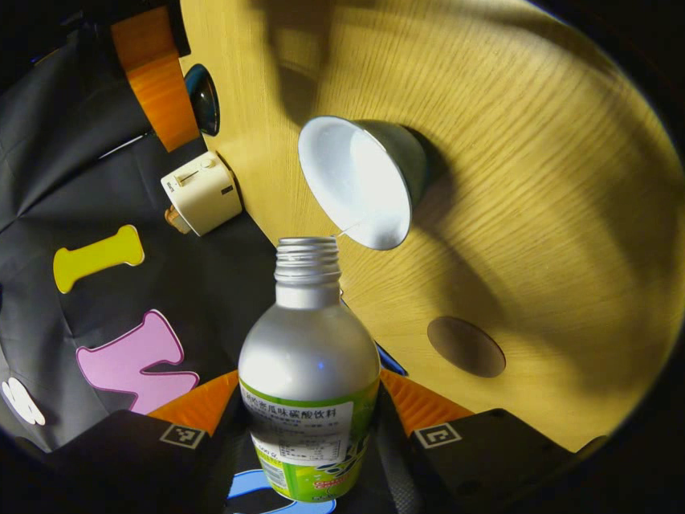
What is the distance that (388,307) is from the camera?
0.315 m

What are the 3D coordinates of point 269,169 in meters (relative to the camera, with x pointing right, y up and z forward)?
(-0.111, 0.156, 0.367)

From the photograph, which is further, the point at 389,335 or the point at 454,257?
the point at 389,335

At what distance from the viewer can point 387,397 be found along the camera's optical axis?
0.344 feet

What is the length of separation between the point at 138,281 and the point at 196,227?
226 millimetres

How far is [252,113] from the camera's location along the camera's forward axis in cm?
28.2

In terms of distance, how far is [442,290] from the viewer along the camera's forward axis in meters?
0.207

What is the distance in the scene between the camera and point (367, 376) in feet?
0.315

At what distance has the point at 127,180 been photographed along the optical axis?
55.7 cm

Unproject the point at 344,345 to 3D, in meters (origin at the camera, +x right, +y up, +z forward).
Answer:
(0.001, -0.039, 0.095)

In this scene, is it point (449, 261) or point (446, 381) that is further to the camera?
point (446, 381)

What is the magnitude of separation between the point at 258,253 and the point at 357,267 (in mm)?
389

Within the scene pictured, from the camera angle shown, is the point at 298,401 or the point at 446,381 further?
the point at 446,381

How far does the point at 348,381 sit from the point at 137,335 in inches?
23.42

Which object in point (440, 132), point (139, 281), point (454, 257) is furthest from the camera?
point (139, 281)

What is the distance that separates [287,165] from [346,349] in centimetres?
28.6

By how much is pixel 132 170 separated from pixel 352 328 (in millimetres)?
858

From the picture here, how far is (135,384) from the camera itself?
0.366 m

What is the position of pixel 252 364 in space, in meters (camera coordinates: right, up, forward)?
(-0.035, -0.049, 0.091)

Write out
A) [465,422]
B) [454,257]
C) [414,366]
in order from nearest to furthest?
[465,422], [454,257], [414,366]

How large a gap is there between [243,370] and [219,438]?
1.46 inches

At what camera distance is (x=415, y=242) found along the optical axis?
20.1cm

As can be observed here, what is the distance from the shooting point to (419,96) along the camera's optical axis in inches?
4.32
